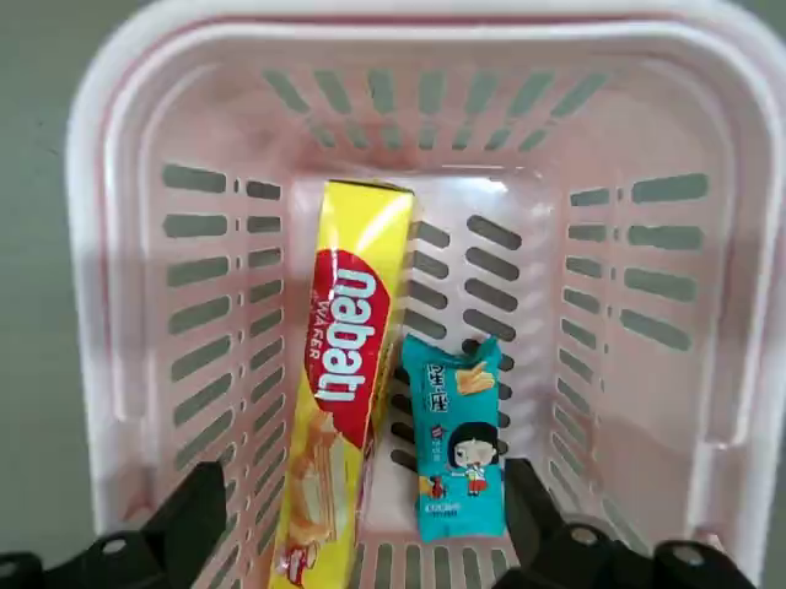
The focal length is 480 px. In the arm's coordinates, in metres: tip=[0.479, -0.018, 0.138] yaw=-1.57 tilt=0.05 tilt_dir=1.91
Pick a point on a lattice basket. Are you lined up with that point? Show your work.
Lattice basket: pixel (146, 73)
Where the gripper would land: (381, 400)
Offset right in the picture ≈ -0.055 m
Offset up in the picture ≈ 0.118 m
Picture right, in the arm's axes = (cos(yaw), sin(yaw)) = (cos(-1.57), sin(-1.57)) = (0.001, -1.000)
Picture up, in the arm's axes = (-sin(yaw), cos(yaw)) = (1.000, 0.001)
Move = offset right * picture right + offset up * picture up = -0.055 * (0.001, -1.000) + 0.118 * (1.000, 0.001) = (0.118, 0.055) m
Goal = tip + move = (0.479, -0.018) + (0.118, 0.055) = (0.597, 0.037) m
Length of the move = sqrt(0.118^2 + 0.055^2) = 0.130 m
Lined up (within 0.02 m)? 0.130 >= 0.02, so no
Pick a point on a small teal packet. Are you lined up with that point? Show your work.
Small teal packet: pixel (457, 438)
Where the gripper would land: (381, 400)
Offset right in the picture ≈ 0.038 m
Offset up in the picture ≈ -0.036 m
Picture right, in the arm's axes = (cos(yaw), sin(yaw)) = (cos(-1.57), sin(-1.57)) = (0.001, -1.000)
Picture up, in the arm's axes = (-sin(yaw), cos(yaw)) = (1.000, 0.001)
Move = offset right * picture right + offset up * picture up = 0.038 * (0.001, -1.000) + (-0.036) * (1.000, 0.001) = (-0.036, -0.038) m
Goal = tip + move = (0.479, -0.018) + (-0.036, -0.038) = (0.443, -0.056) m
Length of the move = sqrt((-0.036)^2 + (-0.038)^2) = 0.052 m
Lined up (within 0.02 m)? 0.052 >= 0.02, so no
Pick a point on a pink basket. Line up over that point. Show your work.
Pink basket: pixel (111, 247)
Where the gripper would land: (381, 400)
Offset right in the picture ≈ -0.070 m
Offset up in the picture ≈ 0.072 m
Picture right, in the arm's axes = (cos(yaw), sin(yaw)) = (cos(-1.57), sin(-1.57)) = (0.001, -1.000)
Picture up, in the arm's axes = (-sin(yaw), cos(yaw)) = (1.000, 0.001)
Move = offset right * picture right + offset up * picture up = -0.070 * (0.001, -1.000) + 0.072 * (1.000, 0.001) = (0.072, 0.070) m
Goal = tip + move = (0.479, -0.018) + (0.072, 0.070) = (0.551, 0.052) m
Length of the move = sqrt(0.072^2 + 0.070^2) = 0.100 m
Already lined up (within 0.02 m)? 0.100 >= 0.02, so no
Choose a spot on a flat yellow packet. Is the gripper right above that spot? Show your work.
Flat yellow packet: pixel (339, 405)
Where the gripper would land: (381, 400)
Offset right in the picture ≈ -0.016 m
Offset up in the picture ≈ 0.005 m
Picture right, in the arm's axes = (cos(yaw), sin(yaw)) = (cos(-1.57), sin(-1.57)) = (0.001, -1.000)
Picture up, in the arm's axes = (-sin(yaw), cos(yaw)) = (1.000, 0.001)
Move = offset right * picture right + offset up * picture up = -0.016 * (0.001, -1.000) + 0.005 * (1.000, 0.001) = (0.005, 0.016) m
Goal = tip + move = (0.479, -0.018) + (0.005, 0.016) = (0.484, -0.002) m
Length of the move = sqrt(0.005^2 + 0.016^2) = 0.017 m
Lined up (within 0.02 m)? 0.017 < 0.02, so yes
